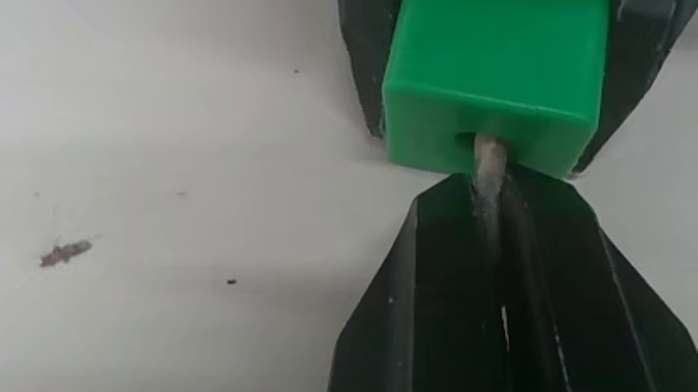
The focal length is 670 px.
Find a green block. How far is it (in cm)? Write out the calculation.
Pixel: (501, 38)
Edge pixels: (394, 37), (603, 70)
Span in the image = √((603 − 394)² + (70 − 37)²) = 212 px
Physical span ≈ 2.8 cm
Depth = focal length × physical span ÷ span in the image = 670 × 2.8 ÷ 212 = 8.8 cm
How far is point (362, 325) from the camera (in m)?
0.068
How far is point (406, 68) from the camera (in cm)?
8.6
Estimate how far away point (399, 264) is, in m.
0.074
